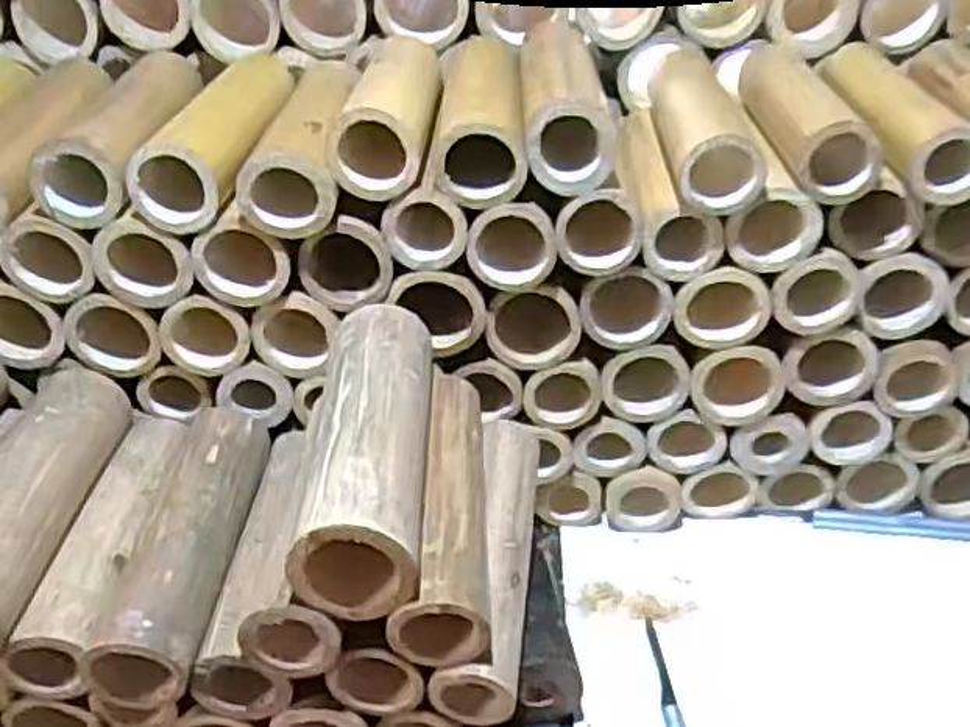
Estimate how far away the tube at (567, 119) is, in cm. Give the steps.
Edge pixels: (560, 20), (576, 196)
Physical size ≈ 10.8 cm
Size in pixels = √((576 − 560)² + (196 − 20)²) = 177 px
Focal length ≈ 920 px
Distance = focal length × physical size ÷ size in pixels = 920 × 10.8 ÷ 177 = 56.1 cm
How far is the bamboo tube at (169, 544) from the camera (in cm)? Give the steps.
Edge pixels: (238, 412), (121, 707)
Physical size ≈ 17.1 cm
Size in pixels = √((238 − 121)² + (707 − 412)²) = 317 px
Distance = focal length × physical size ÷ size in pixels = 920 × 17.1 ÷ 317 = 49.6 cm
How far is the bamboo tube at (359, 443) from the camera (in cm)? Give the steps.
Edge pixels: (377, 304), (347, 620)
Physical size ≈ 16.4 cm
Size in pixels = √((377 − 347)² + (620 − 304)²) = 317 px
Distance = focal length × physical size ÷ size in pixels = 920 × 16.4 ÷ 317 = 47.6 cm
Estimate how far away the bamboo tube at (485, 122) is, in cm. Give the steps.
Edge pixels: (469, 37), (486, 209)
Physical size ≈ 10.7 cm
Size in pixels = √((486 − 469)² + (209 − 37)²) = 173 px
Distance = focal length × physical size ÷ size in pixels = 920 × 10.7 ÷ 173 = 56.9 cm
